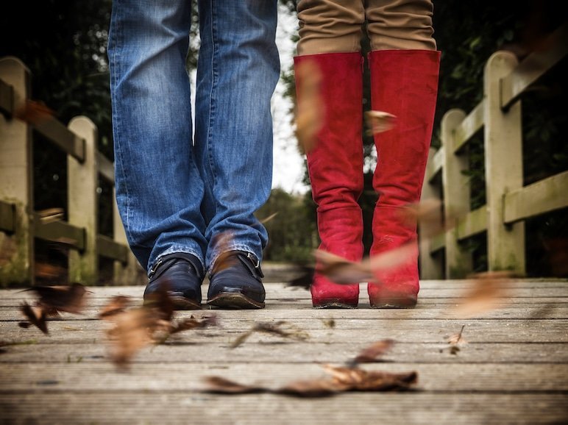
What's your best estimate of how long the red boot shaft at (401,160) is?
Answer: around 0.42m
